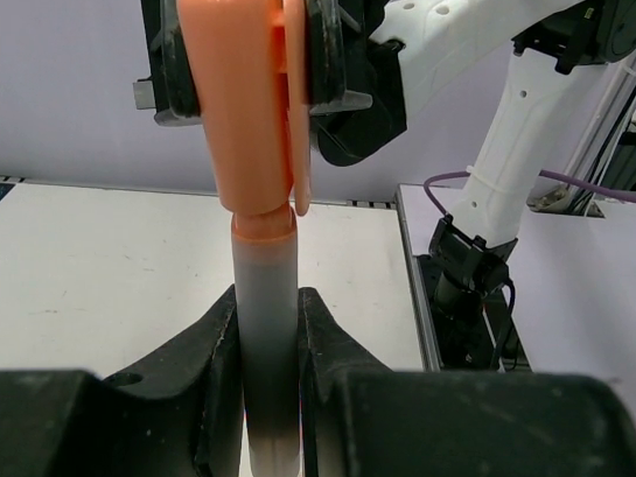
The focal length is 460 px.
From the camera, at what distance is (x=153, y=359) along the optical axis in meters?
0.08

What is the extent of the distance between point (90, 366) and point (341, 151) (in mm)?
410

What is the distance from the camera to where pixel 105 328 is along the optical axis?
547 millimetres

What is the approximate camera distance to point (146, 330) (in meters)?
0.55

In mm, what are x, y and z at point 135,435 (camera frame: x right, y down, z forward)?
(-14, 16, 35)

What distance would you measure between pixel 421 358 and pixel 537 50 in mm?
349

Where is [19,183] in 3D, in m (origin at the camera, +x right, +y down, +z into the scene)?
(-0.519, -0.095, 0.762)

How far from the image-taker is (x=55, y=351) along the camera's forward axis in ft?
1.69

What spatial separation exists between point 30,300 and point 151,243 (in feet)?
0.58

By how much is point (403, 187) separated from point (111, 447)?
82.1 cm

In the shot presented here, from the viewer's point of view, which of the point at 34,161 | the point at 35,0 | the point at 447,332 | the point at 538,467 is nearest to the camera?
the point at 538,467

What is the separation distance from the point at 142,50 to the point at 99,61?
75 mm

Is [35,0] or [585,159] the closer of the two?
[35,0]

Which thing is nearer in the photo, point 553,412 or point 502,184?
point 553,412

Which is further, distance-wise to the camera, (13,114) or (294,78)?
(13,114)

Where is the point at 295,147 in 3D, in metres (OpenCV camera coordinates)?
(-0.004, -0.017, 0.087)

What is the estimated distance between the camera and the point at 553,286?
2.230ft

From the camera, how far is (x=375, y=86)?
26.3 centimetres

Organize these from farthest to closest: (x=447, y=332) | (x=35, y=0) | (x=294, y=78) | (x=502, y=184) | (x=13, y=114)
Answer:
(x=13, y=114)
(x=35, y=0)
(x=447, y=332)
(x=502, y=184)
(x=294, y=78)

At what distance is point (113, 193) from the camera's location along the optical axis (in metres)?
0.76

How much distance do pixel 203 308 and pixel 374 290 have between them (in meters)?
0.23

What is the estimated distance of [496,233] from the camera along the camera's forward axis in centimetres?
49.6

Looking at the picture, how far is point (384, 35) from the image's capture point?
0.28 meters
